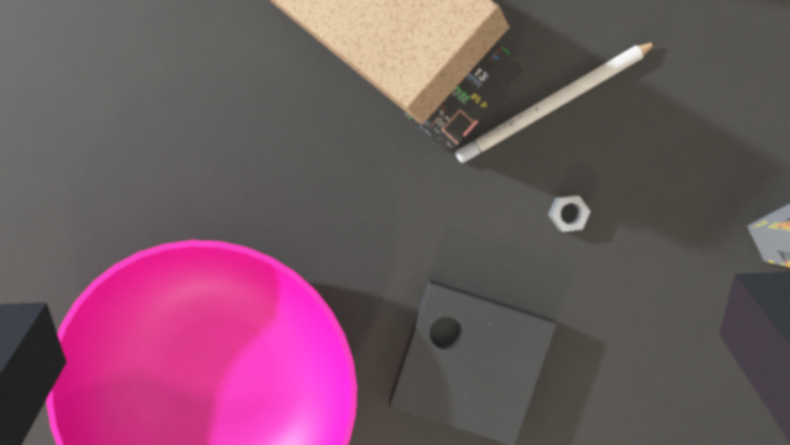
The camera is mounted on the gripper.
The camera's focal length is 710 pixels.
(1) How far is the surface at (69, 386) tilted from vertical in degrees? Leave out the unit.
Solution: 24
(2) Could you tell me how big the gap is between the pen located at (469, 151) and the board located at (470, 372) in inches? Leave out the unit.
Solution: 3
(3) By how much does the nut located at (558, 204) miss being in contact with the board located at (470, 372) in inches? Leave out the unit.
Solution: 2
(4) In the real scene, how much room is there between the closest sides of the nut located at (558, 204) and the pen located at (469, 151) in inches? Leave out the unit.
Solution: 2
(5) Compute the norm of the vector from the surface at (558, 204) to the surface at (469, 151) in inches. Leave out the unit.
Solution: 2
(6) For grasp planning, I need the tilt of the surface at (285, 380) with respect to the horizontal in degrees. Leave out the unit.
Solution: 4
